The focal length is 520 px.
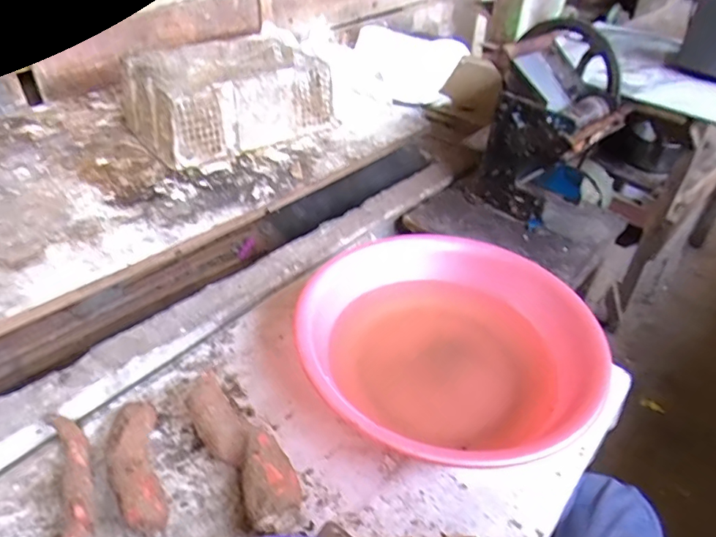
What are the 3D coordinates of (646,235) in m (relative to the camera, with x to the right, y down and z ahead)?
(0.844, -0.097, 1.506)

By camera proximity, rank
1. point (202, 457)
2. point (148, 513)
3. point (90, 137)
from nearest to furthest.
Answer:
point (148, 513) < point (202, 457) < point (90, 137)

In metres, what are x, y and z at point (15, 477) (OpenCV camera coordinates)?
(-0.416, 0.254, 0.630)

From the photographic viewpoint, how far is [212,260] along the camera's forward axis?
191.0cm

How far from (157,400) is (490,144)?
774 millimetres

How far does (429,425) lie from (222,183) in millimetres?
697

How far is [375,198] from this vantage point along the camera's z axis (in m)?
1.167

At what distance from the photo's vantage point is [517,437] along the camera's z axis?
26.97 inches

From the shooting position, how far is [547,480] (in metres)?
0.667

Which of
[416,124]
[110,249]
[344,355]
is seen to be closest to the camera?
[344,355]

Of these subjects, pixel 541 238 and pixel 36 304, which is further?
pixel 541 238

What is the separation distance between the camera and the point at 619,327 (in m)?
1.658

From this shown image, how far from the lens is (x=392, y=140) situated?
4.389 ft

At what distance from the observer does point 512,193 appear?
3.482ft

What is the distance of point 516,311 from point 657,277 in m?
1.239

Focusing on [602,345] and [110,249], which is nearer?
[602,345]

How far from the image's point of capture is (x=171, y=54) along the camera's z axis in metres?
1.299

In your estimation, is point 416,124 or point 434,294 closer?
point 434,294

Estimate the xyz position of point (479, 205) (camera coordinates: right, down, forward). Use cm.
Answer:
(26.5, -13.7, 112.8)

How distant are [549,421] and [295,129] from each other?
0.929 metres

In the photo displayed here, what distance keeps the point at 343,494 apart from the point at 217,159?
84.2cm

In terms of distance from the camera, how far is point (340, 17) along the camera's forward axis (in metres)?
2.191

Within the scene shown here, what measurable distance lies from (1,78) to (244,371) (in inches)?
43.49
